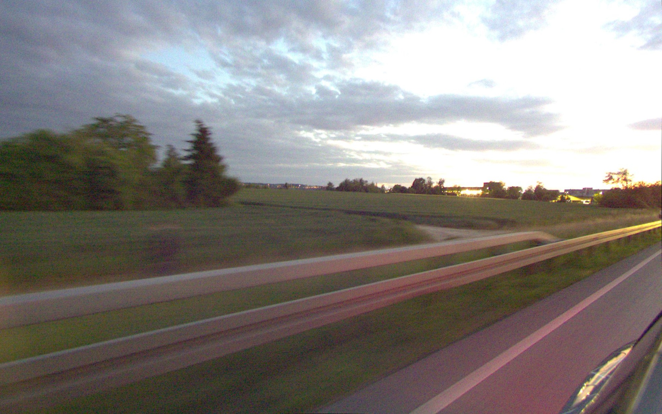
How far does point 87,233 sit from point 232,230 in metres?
5.33

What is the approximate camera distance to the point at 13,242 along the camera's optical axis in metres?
10.7

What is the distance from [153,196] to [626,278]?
3440 centimetres

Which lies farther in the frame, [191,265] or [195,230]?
[195,230]

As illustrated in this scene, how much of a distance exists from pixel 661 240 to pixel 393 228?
11.5m

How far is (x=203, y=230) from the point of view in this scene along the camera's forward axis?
15.5 meters

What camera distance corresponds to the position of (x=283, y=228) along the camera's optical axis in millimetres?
16635

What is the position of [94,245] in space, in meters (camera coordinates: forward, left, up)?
(10.93, 7.42, -1.29)

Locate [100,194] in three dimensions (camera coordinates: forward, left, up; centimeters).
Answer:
(2951, 1945, 75)

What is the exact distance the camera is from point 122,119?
46150 mm

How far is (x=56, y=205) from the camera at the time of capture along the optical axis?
27267 millimetres

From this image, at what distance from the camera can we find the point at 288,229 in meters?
16.0

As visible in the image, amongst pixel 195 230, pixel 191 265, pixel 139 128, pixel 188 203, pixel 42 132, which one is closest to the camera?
pixel 191 265

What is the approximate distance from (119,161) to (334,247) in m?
24.8

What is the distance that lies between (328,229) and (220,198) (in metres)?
23.5

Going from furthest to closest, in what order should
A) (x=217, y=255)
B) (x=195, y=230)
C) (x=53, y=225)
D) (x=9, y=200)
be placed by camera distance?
(x=9, y=200), (x=53, y=225), (x=195, y=230), (x=217, y=255)

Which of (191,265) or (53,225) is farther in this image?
(53,225)

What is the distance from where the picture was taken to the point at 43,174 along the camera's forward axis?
87.3ft

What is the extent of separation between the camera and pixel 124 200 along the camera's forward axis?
1188 inches

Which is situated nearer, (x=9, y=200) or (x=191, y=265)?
(x=191, y=265)

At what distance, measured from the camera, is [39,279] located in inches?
343

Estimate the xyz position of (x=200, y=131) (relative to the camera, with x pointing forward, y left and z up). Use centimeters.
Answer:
(3752, 1386, 754)

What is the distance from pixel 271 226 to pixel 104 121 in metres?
41.4
